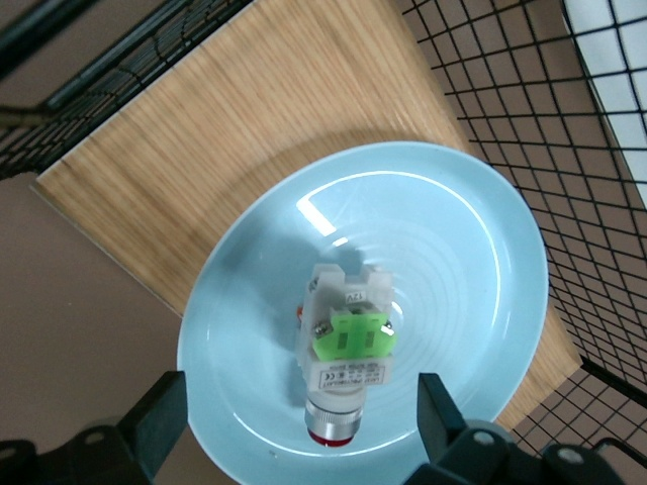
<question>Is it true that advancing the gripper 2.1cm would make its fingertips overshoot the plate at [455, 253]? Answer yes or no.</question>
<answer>no</answer>
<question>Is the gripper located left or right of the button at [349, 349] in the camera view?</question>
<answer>left</answer>
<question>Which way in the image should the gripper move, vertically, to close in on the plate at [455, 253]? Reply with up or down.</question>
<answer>up</answer>
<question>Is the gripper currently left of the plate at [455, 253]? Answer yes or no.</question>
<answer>yes</answer>
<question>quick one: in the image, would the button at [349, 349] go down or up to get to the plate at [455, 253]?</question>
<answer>up</answer>
